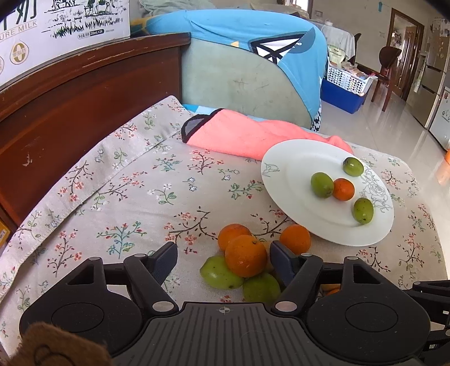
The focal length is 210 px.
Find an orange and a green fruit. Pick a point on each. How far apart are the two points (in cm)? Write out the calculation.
Orange: pixel (246, 254), depth ≈ 14.8 cm
Green fruit: pixel (214, 271), depth ≈ 15.7 cm
Offset in the image plane ≈ 2.8 cm
Depth offset = 15.7 - 14.8 = 0.9 cm
Distance = √(offset in the image plane² + depth offset²) = √(2.8² + 0.9²) = 2.9 cm
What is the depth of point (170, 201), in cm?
23.6
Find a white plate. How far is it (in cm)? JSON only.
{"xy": [289, 163], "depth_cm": 28.9}
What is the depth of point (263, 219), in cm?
22.5
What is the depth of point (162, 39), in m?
0.295
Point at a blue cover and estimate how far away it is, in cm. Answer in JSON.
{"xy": [253, 31], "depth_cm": 31.9}
